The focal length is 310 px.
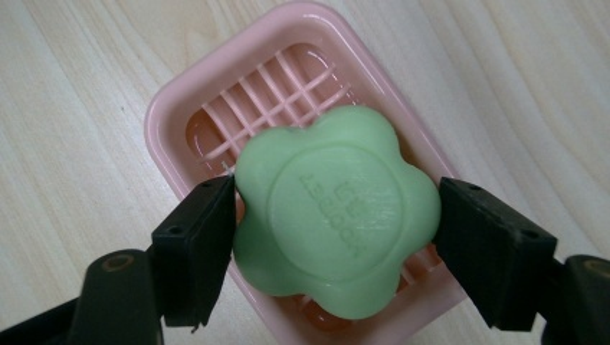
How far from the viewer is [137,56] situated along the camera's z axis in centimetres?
14.6

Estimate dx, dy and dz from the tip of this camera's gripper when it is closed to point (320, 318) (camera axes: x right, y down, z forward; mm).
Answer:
(-3, 49, 6)

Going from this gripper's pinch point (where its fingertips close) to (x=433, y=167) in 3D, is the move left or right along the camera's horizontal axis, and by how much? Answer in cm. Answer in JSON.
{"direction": "right", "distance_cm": 3.7}

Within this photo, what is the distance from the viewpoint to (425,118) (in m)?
0.139

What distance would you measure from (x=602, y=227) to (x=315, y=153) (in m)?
0.143

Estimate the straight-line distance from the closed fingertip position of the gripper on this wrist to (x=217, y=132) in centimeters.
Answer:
5.1

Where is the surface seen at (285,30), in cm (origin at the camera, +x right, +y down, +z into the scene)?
(-0.7, -5.1, 11.2)

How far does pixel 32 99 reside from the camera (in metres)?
0.148

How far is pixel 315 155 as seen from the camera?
77mm

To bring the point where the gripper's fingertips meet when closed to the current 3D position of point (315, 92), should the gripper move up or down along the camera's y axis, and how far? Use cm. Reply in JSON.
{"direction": "up", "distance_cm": 3.8}

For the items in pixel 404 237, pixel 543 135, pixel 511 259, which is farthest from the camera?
pixel 543 135

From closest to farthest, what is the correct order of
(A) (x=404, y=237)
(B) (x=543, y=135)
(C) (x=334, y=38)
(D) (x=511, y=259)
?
1. (D) (x=511, y=259)
2. (A) (x=404, y=237)
3. (C) (x=334, y=38)
4. (B) (x=543, y=135)

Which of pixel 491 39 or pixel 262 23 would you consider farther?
pixel 491 39

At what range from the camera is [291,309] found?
0.112 meters

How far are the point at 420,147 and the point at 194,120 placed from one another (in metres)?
0.084

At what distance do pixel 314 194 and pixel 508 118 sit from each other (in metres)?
0.105

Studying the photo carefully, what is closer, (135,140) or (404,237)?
(404,237)

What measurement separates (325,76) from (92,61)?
0.113 metres

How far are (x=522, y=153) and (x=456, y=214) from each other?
8.1cm

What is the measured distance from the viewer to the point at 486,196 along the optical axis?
3.12 inches

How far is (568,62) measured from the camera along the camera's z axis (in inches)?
5.37

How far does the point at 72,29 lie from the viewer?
0.485ft

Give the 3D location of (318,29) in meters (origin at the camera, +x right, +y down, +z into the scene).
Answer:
(0.005, -0.051, 0.111)

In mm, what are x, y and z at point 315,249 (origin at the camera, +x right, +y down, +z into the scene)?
(3, 22, 88)

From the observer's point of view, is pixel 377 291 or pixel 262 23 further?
pixel 262 23

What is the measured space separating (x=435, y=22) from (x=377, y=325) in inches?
5.10

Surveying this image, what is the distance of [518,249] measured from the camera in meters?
0.063
